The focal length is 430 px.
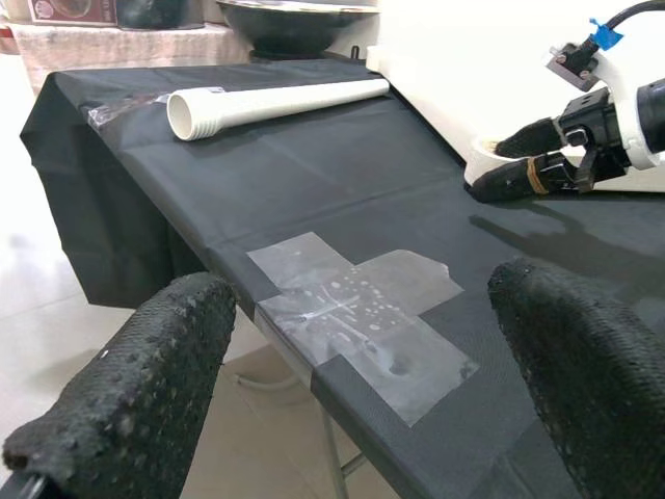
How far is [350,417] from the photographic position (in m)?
0.217

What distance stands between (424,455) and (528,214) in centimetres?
30.1

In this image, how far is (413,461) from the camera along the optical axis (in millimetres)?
200

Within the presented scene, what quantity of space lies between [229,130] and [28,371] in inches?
35.02

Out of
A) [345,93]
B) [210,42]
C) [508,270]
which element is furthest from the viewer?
[210,42]

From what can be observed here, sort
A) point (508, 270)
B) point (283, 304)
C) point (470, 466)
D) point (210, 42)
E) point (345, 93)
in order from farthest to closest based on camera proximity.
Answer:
point (210, 42)
point (345, 93)
point (283, 304)
point (470, 466)
point (508, 270)

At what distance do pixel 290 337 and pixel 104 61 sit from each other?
3.503ft

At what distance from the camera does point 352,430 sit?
0.220m

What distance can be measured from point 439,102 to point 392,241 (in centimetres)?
31.0

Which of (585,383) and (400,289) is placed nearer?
(585,383)

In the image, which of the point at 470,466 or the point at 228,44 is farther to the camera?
the point at 228,44

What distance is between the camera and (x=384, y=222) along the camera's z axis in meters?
0.374

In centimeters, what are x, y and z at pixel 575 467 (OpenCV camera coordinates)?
(4.2, 3.6, 7.3)

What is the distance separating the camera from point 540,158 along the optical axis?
0.360 m

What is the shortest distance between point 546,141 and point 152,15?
1057 mm

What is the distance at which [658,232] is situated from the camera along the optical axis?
0.411 m

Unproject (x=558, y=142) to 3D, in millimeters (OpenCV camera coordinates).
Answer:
(200, -103, 371)

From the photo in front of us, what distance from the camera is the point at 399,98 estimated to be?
68.8cm

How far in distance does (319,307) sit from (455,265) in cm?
12.3

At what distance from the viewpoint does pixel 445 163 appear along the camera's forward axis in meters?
0.500

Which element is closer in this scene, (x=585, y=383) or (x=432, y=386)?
(x=585, y=383)

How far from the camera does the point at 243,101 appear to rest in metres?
0.455

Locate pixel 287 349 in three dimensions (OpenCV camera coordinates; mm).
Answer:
(-30, 57, 256)
